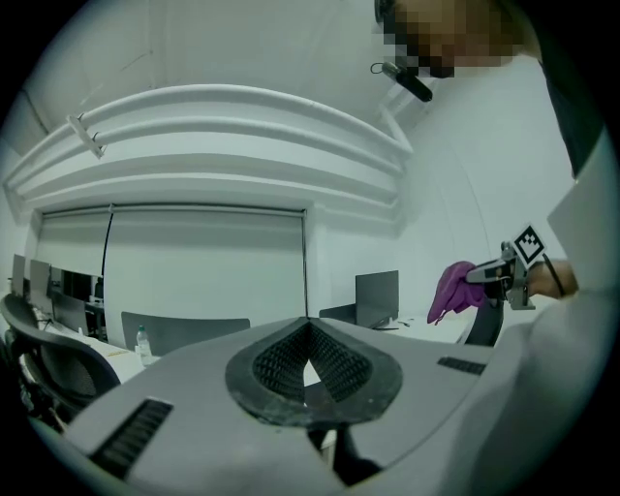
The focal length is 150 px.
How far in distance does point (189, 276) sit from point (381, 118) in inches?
98.53

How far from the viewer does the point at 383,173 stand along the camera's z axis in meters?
1.408

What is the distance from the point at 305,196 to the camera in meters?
1.090

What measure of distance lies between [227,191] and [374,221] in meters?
1.303

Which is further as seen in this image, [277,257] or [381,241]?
[381,241]

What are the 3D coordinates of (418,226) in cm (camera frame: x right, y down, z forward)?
(112.5, -21.4, 127.7)

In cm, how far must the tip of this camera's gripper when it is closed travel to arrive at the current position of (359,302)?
79.0

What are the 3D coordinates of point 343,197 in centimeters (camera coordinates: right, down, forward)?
(31.3, -45.5, 126.6)

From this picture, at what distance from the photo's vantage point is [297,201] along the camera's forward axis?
3.638ft

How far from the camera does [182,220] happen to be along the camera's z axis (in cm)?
90.0

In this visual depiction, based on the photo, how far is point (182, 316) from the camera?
77.4cm

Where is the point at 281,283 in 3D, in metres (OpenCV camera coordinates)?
(-0.213, 0.282, 1.097)

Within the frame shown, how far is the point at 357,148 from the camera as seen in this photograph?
0.893 meters

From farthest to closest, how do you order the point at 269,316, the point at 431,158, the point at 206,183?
the point at 431,158
the point at 269,316
the point at 206,183

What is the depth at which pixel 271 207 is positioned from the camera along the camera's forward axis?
1.165m

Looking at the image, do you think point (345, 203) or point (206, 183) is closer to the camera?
point (206, 183)

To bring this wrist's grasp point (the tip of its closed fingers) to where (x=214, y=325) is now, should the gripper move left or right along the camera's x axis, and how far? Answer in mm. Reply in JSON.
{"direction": "left", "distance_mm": 511}

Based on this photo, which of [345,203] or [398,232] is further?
[398,232]

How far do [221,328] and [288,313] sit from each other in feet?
1.709

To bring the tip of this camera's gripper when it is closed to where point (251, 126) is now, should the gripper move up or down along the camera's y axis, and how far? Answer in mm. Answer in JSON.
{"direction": "up", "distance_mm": 719}

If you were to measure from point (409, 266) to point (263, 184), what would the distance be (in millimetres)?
1562

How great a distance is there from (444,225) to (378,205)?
0.683 meters

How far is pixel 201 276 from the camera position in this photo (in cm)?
89.0

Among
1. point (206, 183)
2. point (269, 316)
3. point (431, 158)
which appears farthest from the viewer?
point (431, 158)

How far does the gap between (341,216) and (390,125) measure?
998mm

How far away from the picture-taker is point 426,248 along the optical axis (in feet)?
3.953

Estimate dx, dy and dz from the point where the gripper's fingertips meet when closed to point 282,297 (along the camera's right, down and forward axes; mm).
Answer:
(-212, 339, 966)
